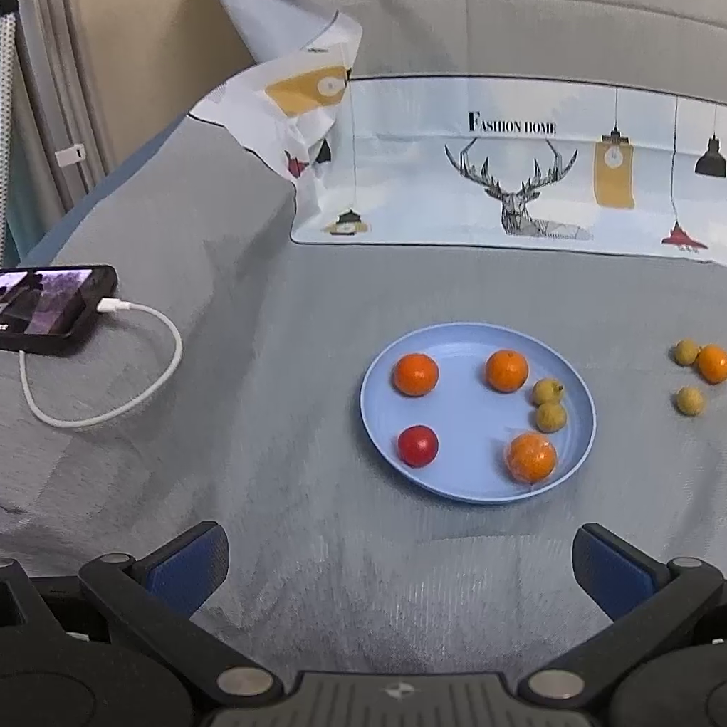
Assuming x increases rightward, does the blue plate at (x=473, y=420) have a smaller x-coordinate than the image's centre pixel?
no
Laying a cloth over one half of the frame, right or left, which half leaves the part of the blue plate at (x=473, y=420) uncovered?
left
Which direction, right or left from the camera's perspective, does the small yellow fruit at (x=552, y=414) travel if someone pushes it directly toward the orange at (x=413, y=375)?
left
In a horizontally mirrored copy of this shot, the orange at (x=413, y=375) sits on which side of the small yellow fruit at (x=552, y=414), left or right?
right
